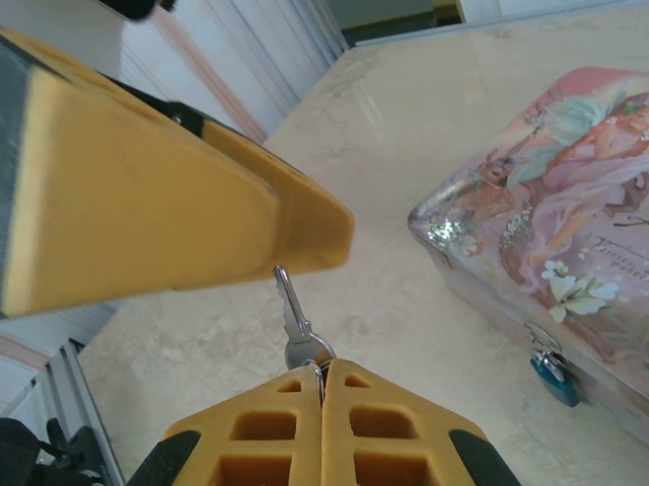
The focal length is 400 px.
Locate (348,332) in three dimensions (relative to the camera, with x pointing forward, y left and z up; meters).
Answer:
(0.363, -0.024, -0.084)

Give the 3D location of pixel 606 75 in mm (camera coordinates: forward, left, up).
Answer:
(273, -196, 114)

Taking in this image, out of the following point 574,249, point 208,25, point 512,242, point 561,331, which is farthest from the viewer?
point 208,25

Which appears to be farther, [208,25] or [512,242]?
[208,25]

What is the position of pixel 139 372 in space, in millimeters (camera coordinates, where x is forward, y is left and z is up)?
(492, 226, -163)

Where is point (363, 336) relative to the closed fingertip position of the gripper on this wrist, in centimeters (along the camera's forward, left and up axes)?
(25.9, -3.6, -5.1)

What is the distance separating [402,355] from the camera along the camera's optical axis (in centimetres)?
32.2

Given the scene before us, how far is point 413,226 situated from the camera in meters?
0.283

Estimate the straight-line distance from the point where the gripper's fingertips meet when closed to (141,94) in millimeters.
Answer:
107

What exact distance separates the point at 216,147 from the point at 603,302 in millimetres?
190

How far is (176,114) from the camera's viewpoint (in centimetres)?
13.7

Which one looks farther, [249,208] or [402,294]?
[402,294]

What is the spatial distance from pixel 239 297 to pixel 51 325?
36.7 centimetres

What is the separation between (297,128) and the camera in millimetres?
673

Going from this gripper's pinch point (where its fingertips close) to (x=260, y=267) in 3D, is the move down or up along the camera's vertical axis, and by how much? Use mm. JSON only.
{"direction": "up", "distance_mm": 29}

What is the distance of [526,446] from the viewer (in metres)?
0.242

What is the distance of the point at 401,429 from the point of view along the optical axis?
2.85 inches

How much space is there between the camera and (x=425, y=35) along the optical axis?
639 millimetres

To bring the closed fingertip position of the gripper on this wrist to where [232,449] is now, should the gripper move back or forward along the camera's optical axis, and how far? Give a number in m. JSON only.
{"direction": "back", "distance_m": 0.034}

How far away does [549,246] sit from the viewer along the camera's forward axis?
0.728 ft

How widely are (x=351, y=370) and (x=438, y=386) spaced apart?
233 mm

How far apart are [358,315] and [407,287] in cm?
5.2

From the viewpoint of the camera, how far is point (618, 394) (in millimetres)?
180

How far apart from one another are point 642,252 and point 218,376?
0.372m

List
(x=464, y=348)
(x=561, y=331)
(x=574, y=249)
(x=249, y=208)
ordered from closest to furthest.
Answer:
(x=249, y=208)
(x=561, y=331)
(x=574, y=249)
(x=464, y=348)

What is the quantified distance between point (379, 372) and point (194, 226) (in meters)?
0.290

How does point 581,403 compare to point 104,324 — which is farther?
point 104,324
